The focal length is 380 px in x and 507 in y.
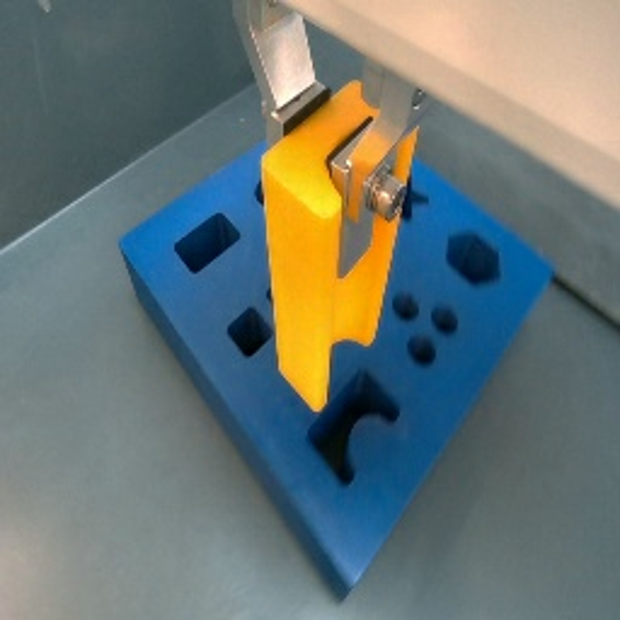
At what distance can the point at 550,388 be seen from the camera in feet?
0.940

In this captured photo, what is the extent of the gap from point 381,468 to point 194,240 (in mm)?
179

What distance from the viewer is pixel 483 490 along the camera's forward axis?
0.814ft

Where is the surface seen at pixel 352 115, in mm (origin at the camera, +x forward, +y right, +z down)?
(127, 17, -49)

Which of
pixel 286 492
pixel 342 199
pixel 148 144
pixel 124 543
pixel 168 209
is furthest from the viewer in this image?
pixel 148 144

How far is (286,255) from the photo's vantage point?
13.0 centimetres

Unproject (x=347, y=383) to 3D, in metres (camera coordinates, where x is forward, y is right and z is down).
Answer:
(0.225, 0.026, 0.033)

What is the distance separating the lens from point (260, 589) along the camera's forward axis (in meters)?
0.216

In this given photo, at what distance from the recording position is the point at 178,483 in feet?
0.792

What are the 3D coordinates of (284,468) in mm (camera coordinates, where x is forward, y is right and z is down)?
(200, -10, 63)

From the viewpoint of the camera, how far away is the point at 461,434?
0.873 ft

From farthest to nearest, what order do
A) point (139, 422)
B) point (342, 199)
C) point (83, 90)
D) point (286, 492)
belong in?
point (83, 90) > point (139, 422) > point (286, 492) > point (342, 199)

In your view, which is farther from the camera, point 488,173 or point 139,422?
point 488,173

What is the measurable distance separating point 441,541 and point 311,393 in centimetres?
12.8

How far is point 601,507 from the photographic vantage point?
9.72 inches

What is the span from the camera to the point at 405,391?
22.4cm

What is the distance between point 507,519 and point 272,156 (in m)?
0.232

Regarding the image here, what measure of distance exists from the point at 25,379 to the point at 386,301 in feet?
0.851

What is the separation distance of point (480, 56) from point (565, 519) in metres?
0.263

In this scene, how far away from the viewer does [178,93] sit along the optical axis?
0.398m

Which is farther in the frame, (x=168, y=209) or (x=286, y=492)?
(x=168, y=209)

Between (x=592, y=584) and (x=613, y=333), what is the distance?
165mm

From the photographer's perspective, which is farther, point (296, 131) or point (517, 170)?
point (517, 170)
